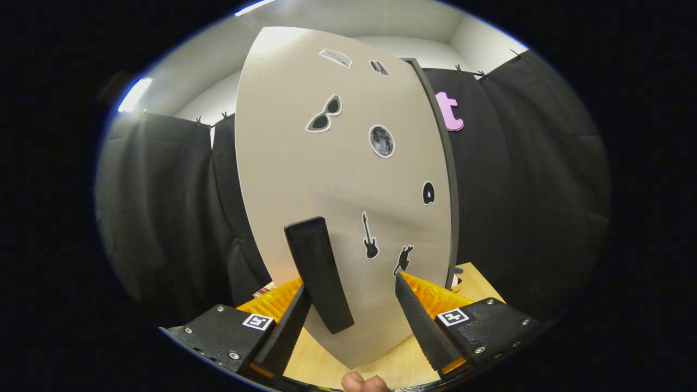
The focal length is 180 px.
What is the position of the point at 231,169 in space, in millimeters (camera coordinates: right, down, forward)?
(-772, -244, 921)

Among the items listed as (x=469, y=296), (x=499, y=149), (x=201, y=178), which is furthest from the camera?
(x=201, y=178)

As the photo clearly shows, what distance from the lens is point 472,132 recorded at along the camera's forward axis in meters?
0.685

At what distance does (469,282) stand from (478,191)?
0.491 metres

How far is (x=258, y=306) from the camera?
8.4 cm

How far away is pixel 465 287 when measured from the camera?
0.550 m

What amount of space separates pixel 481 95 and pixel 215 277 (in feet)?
6.604

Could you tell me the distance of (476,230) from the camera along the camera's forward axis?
0.742 metres

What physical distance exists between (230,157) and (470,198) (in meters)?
1.412

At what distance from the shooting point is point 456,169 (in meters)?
0.730

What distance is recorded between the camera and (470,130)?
27.02 inches

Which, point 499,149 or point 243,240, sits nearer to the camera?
point 499,149

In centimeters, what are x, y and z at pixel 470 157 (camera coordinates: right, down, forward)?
(57.4, -25.8, 70.7)

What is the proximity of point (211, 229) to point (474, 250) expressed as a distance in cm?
151.0

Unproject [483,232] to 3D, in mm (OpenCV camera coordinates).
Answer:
(676, 176, 735)

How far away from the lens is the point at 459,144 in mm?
711

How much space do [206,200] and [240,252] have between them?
1.441ft

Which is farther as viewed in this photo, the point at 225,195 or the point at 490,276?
the point at 225,195

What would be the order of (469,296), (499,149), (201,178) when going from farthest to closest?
(201,178) → (499,149) → (469,296)

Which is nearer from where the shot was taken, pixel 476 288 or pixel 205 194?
pixel 476 288

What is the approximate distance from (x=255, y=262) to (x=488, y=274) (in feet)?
4.694

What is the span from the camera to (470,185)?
725 millimetres

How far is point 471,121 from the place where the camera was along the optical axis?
0.676 meters
